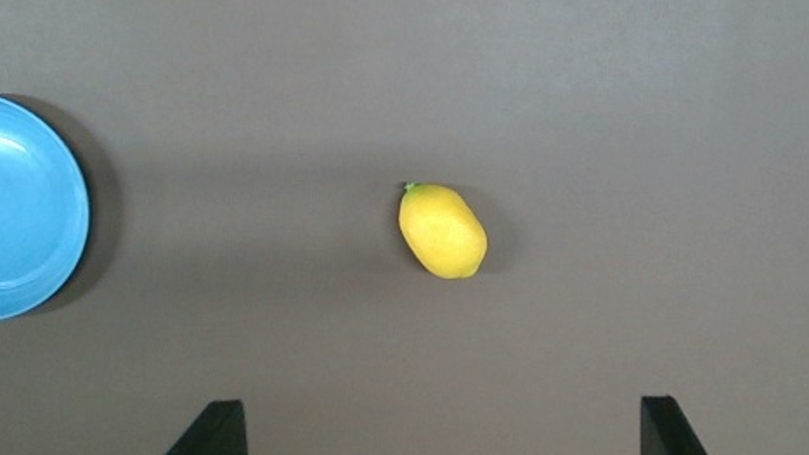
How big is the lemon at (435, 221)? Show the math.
Physical span: about 9.3 cm
Edges: (410, 183), (471, 274)
Span in the image = sqrt((471 - 410)^2 + (274 - 183)^2) = 110 px
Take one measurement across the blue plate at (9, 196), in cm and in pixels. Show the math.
Physical span: about 18.4 cm
Edges: (10, 102), (10, 315)
Span in the image = 315 - 102 = 213 px
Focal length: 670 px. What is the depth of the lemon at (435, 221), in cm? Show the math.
Depth = focal length * physical span / span in the image = 670 * 9.3 / 110 = 56.6 cm
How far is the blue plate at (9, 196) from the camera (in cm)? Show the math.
Depth = focal length * physical span / span in the image = 670 * 18.4 / 213 = 57.9 cm
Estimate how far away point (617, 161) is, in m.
0.598
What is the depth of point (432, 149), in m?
0.595
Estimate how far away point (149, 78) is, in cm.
58.3
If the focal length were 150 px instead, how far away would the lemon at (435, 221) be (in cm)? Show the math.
Depth = focal length * physical span / span in the image = 150 * 9.3 / 110 = 12.7 cm
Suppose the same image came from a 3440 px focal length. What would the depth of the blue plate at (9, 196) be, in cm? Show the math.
Depth = focal length * physical span / span in the image = 3440 * 18.4 / 213 = 297.2 cm
